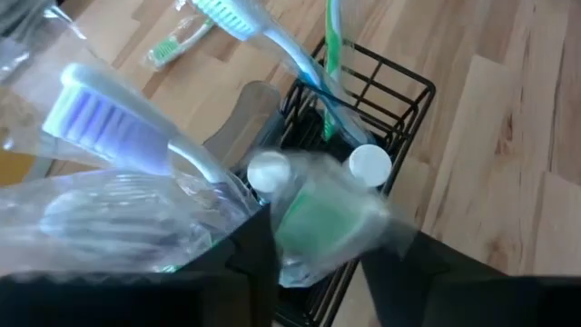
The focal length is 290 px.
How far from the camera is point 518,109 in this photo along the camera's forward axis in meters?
0.289

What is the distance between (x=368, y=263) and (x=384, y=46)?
10.82 inches

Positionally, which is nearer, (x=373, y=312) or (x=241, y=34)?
(x=241, y=34)

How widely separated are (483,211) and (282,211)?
0.761 feet

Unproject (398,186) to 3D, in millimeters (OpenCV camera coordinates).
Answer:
(93, 18, 256)

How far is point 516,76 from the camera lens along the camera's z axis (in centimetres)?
30.2

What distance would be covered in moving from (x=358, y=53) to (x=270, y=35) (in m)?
0.194

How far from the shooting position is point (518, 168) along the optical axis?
0.268m

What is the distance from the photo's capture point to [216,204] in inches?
5.13

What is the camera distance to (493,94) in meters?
0.293

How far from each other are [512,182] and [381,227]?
0.824ft

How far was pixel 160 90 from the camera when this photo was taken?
0.273 m

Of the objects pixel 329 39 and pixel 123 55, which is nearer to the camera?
pixel 329 39

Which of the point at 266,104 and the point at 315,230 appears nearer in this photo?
the point at 315,230

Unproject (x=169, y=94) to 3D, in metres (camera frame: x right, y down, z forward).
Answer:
(-0.114, -0.067, 0.273)

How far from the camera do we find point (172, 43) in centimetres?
28.4

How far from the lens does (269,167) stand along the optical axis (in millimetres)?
147

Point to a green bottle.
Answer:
(312, 213)
